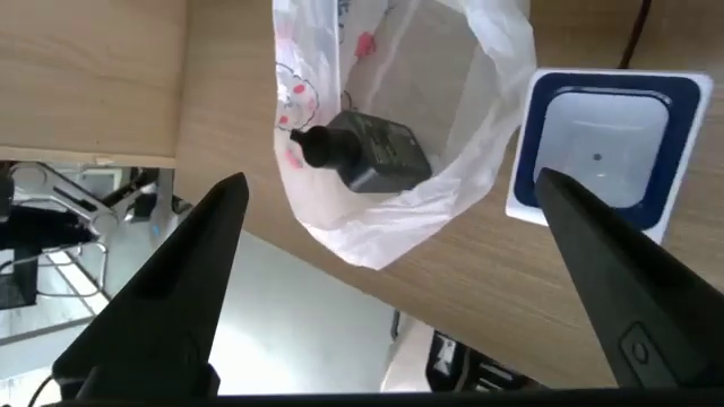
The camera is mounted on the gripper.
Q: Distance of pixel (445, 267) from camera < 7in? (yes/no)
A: No.
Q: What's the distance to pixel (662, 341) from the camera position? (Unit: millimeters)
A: Roughly 69mm.
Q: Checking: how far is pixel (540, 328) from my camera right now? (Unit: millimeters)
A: That's 306mm.
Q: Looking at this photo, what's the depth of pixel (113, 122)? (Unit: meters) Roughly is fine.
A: Approximately 0.58m.
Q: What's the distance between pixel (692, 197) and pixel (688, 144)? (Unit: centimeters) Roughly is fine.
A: About 7cm, straight-line.
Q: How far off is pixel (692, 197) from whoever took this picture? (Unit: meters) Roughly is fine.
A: The depth is 0.25m.
